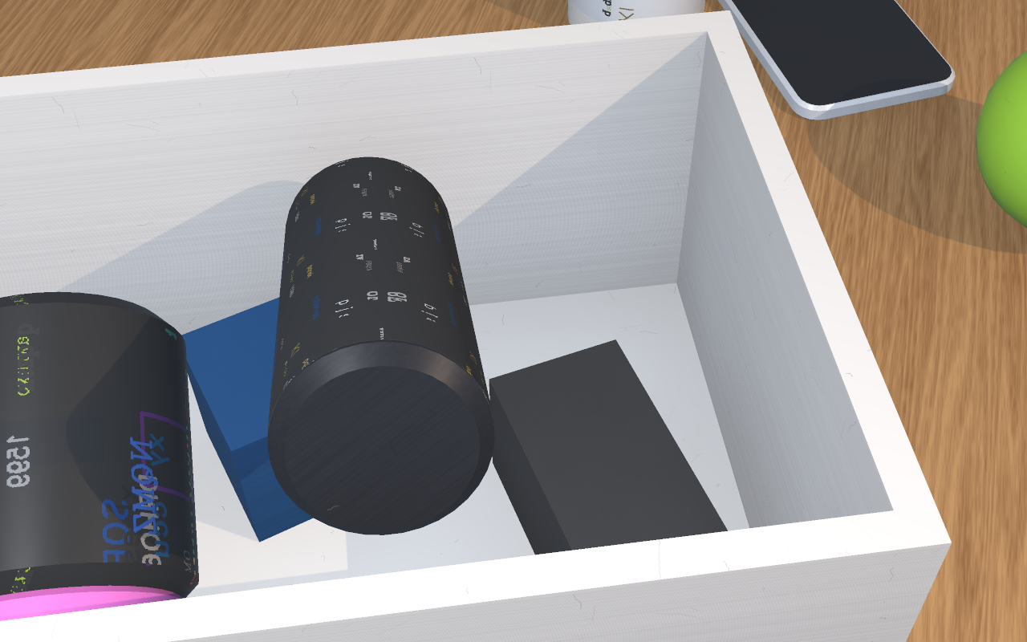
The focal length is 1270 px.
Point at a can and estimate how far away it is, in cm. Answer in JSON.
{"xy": [375, 355], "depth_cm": 28.5}
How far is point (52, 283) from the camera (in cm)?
44.7
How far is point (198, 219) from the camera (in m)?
0.434
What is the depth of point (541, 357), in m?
0.467
